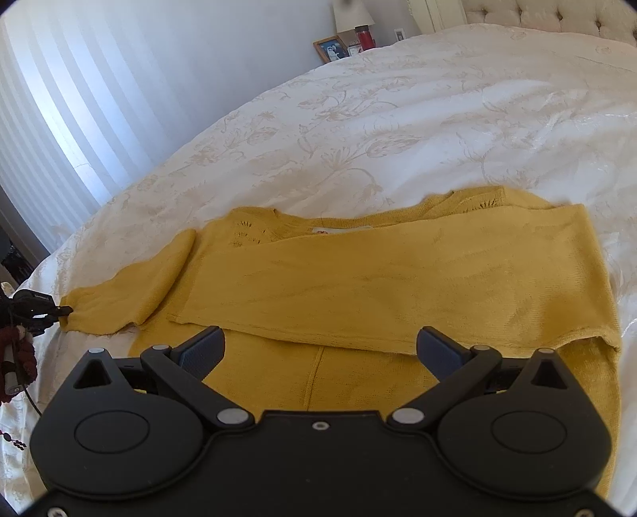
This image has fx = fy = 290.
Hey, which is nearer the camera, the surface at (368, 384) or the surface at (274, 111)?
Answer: surface at (368, 384)
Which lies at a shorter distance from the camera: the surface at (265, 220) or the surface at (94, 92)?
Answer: surface at (265, 220)
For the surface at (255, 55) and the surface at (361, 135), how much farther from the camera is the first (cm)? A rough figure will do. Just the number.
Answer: 86
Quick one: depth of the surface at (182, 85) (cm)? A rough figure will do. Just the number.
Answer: 113
